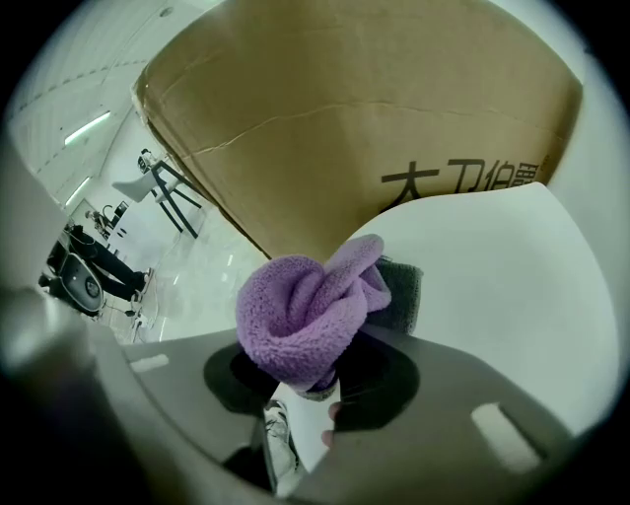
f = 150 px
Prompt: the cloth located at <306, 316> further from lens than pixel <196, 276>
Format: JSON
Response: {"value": false}

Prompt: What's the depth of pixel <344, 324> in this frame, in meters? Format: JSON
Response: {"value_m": 0.071}

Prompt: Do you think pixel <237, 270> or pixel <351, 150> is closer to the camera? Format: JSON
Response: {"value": "pixel <351, 150>"}

